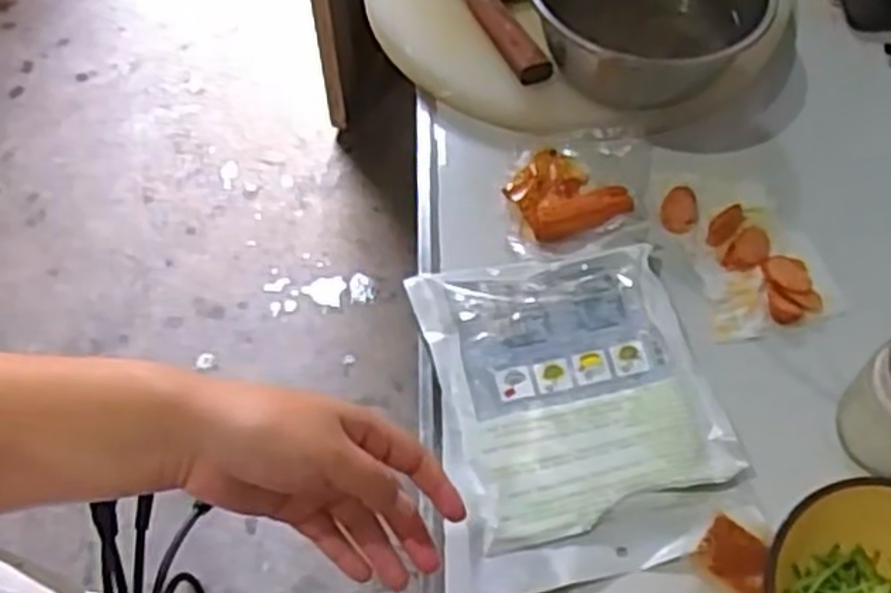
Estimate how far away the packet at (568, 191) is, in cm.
79.9
